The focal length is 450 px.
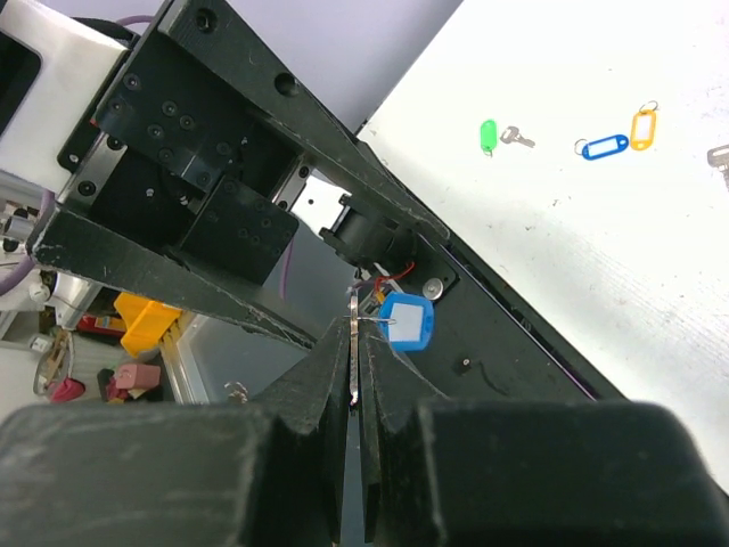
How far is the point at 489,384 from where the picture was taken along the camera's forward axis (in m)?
0.521

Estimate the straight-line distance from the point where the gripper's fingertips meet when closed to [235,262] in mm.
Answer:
82

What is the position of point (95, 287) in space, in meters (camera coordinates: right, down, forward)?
(-0.758, 0.045, 1.262)

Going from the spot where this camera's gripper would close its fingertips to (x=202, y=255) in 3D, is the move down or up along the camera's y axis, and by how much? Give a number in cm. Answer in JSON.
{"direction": "up", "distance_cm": 2.6}

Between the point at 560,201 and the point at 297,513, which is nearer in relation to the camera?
the point at 297,513

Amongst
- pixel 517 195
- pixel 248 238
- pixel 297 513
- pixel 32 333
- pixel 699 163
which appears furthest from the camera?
pixel 32 333

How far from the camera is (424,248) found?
621 millimetres

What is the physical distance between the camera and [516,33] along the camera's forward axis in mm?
635

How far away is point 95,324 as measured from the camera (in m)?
2.503

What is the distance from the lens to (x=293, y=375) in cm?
9.4

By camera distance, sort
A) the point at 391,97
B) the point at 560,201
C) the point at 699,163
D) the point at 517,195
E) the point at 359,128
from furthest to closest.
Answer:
the point at 359,128, the point at 391,97, the point at 517,195, the point at 560,201, the point at 699,163

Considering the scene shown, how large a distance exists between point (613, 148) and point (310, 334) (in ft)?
1.591

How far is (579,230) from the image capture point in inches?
20.04

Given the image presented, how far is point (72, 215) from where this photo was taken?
14.9 centimetres

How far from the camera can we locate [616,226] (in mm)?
485

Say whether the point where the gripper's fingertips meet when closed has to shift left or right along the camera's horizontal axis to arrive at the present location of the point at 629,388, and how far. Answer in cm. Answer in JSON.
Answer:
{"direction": "right", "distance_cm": 26.7}

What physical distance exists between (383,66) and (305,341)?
719 millimetres

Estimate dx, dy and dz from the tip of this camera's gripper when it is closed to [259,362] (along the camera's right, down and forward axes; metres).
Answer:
(-0.175, 0.138, 0.623)

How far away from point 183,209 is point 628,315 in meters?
0.445

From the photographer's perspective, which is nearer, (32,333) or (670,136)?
(670,136)

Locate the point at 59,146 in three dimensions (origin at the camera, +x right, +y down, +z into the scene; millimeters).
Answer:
(-107, -45, 157)

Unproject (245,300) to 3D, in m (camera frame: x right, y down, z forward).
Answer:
(-0.044, 0.011, 0.169)

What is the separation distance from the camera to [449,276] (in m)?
0.588

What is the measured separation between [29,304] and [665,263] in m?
1.497

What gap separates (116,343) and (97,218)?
111.99 inches

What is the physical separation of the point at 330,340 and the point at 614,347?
432mm

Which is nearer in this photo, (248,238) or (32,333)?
(248,238)
